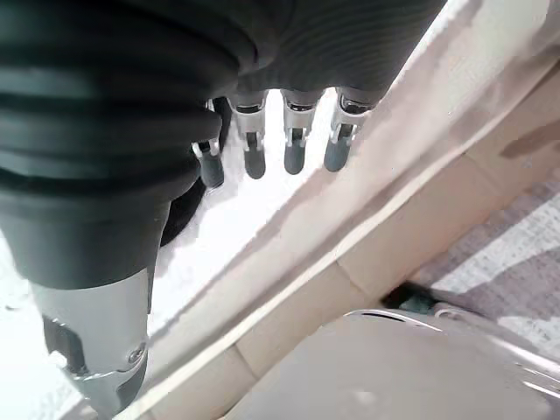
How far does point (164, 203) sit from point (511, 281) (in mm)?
704

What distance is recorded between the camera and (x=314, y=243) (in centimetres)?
38.1

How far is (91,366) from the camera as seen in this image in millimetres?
72

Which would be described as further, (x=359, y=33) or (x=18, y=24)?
(x=359, y=33)

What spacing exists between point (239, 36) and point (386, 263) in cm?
41.4

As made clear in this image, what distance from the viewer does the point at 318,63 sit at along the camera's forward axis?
8.5cm

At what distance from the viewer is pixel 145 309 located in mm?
78

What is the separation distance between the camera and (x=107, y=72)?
0.150 ft

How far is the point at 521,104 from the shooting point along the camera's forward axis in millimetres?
365

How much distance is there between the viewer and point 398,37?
0.079m

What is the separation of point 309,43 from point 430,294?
632 millimetres

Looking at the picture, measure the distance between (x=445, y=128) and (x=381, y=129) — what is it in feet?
0.372

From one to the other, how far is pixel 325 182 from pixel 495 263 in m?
0.484

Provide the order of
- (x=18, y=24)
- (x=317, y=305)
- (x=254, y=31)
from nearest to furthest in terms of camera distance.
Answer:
(x=18, y=24), (x=254, y=31), (x=317, y=305)

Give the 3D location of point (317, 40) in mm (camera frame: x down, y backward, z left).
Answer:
(-49, -75, -14)

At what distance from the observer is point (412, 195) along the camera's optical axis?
393mm

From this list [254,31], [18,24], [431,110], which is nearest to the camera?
[18,24]

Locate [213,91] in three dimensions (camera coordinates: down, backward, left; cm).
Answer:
(-3.2, -6.8, 1.3)

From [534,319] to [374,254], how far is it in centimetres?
38.7

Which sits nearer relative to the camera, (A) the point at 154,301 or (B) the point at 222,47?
(B) the point at 222,47

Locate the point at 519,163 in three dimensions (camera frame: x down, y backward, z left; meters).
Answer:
(-0.080, -0.371, -0.341)

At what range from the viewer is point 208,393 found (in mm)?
506

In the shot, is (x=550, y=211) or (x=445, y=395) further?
(x=550, y=211)
